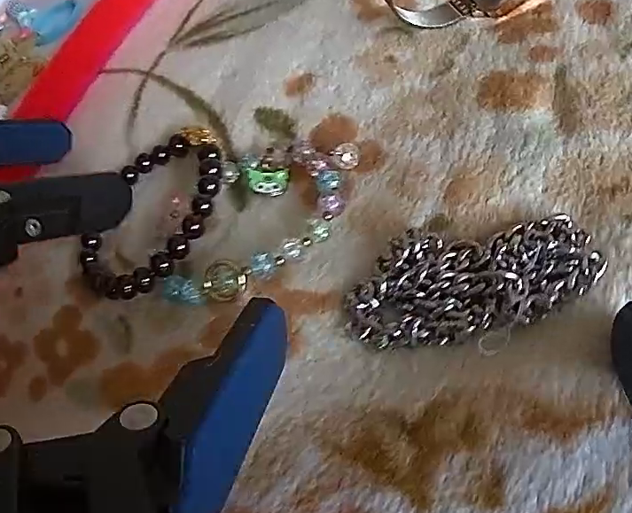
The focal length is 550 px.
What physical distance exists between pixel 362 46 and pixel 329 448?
141mm

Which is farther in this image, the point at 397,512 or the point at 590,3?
the point at 590,3

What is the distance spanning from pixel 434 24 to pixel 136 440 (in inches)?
6.70

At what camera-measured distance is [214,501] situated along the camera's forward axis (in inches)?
3.29

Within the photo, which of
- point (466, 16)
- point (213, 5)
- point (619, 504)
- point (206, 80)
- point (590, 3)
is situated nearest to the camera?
point (619, 504)

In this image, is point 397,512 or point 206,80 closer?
point 397,512

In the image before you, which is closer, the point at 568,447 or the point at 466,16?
the point at 568,447

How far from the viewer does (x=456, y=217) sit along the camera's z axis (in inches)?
5.66

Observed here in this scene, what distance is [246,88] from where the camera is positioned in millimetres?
205

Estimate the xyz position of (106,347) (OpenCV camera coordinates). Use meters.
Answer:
(-0.067, 0.030, 0.164)

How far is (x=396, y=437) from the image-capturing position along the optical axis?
119 millimetres

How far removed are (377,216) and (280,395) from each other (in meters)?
0.06

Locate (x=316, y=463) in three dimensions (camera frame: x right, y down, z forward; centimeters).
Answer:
(-0.2, 4.9, 12.2)

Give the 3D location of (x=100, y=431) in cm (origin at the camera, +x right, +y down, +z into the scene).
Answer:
(-3.6, 3.0, 8.2)

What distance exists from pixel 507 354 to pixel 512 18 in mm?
122

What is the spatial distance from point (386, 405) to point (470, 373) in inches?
0.82

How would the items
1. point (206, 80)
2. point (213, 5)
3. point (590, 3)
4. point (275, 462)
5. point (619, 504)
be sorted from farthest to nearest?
point (213, 5) → point (206, 80) → point (590, 3) → point (275, 462) → point (619, 504)

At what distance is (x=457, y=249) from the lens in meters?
0.14

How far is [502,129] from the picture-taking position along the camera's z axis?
150mm

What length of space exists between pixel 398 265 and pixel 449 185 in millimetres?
29

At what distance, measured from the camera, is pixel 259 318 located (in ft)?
0.38

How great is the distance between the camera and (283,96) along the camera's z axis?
7.69 inches

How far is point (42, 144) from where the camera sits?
206 mm
